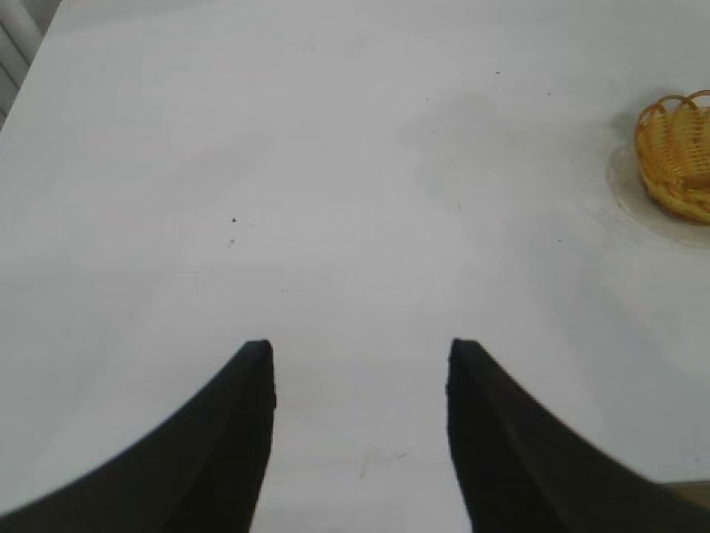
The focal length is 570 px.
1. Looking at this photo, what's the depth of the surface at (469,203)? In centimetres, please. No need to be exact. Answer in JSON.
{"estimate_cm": 42}
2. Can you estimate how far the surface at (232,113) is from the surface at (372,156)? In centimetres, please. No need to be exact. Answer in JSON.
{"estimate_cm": 12}
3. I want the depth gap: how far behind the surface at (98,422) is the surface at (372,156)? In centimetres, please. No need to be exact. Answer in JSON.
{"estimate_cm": 12}
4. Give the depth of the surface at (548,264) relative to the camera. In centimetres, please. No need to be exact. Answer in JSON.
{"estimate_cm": 39}
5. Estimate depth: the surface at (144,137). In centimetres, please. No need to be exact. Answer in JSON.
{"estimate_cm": 46}
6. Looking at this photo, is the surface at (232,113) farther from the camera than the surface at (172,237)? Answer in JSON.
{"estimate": true}
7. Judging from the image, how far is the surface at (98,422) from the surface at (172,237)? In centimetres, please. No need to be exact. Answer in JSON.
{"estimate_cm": 13}
